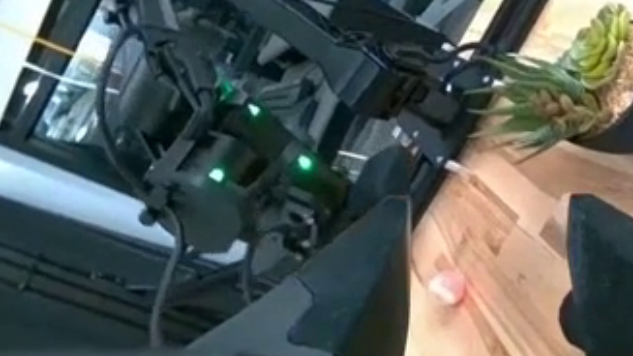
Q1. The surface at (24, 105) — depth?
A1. 3553 mm

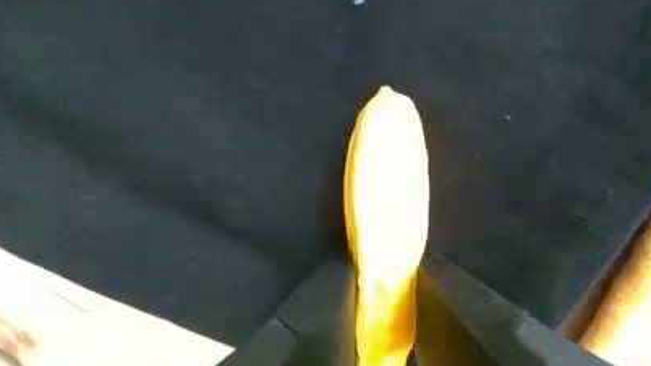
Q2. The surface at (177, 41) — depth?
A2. 98 mm

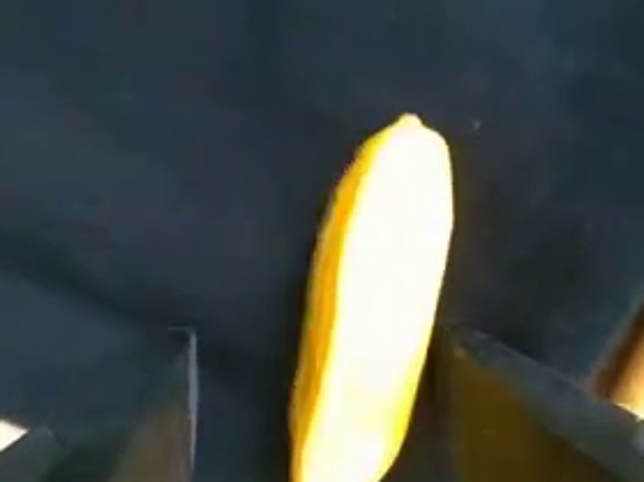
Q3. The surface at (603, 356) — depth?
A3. 113 mm

